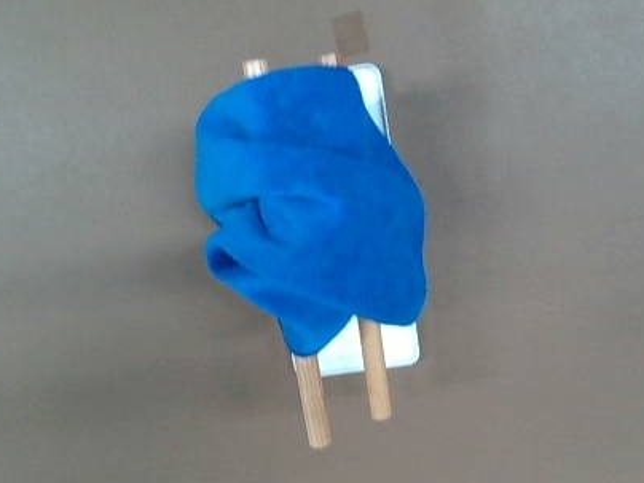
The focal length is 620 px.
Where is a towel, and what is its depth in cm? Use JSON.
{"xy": [308, 195], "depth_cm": 34.1}
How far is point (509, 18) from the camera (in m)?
0.456
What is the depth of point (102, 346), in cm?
52.4
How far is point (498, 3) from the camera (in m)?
0.455
